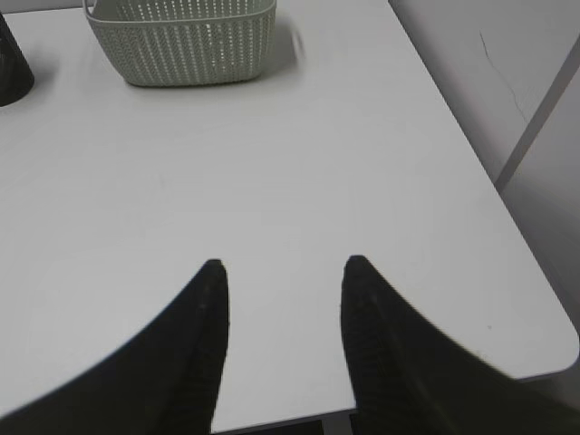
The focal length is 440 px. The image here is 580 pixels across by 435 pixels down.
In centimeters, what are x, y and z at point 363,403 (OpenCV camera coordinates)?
(1.6, 4.5, 9.9)

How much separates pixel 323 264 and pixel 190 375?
297mm

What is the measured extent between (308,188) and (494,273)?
6.86 inches

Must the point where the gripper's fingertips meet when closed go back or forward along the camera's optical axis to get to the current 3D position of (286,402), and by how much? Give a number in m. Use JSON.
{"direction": "forward", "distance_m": 0.185}

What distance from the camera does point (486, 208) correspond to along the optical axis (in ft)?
1.332

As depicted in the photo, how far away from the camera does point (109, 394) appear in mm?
63

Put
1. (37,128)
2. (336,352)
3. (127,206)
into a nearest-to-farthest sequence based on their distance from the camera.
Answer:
(336,352), (127,206), (37,128)

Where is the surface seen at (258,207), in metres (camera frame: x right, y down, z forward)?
(-0.030, 0.006, 0.405)

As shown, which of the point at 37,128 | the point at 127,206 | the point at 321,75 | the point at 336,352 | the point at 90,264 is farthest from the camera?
the point at 321,75

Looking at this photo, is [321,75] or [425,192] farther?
[321,75]

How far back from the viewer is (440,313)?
13.59 inches

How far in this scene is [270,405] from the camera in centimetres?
30.5

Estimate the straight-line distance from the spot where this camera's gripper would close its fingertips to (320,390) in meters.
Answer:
0.218

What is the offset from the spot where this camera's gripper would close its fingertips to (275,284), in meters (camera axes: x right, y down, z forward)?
(-0.012, 0.042, 0.237)

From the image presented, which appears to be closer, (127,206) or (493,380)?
(493,380)

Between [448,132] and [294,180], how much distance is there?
0.569 feet

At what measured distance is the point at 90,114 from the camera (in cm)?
48.0

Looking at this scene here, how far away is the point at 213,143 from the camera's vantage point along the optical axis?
17.89 inches

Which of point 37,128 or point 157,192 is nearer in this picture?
point 157,192

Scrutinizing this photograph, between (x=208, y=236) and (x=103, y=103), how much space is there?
0.219m

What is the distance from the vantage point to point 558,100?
0.369m

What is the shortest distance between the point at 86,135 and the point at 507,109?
16.57 inches

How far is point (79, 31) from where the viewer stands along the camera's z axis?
1.885ft

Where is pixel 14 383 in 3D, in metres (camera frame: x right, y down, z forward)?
(-0.194, 0.127, 0.312)

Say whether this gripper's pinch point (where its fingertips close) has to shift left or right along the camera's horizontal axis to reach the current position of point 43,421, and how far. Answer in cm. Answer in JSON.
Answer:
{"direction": "left", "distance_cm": 3.0}

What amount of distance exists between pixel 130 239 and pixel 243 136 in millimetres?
155

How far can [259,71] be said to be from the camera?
1.676 feet
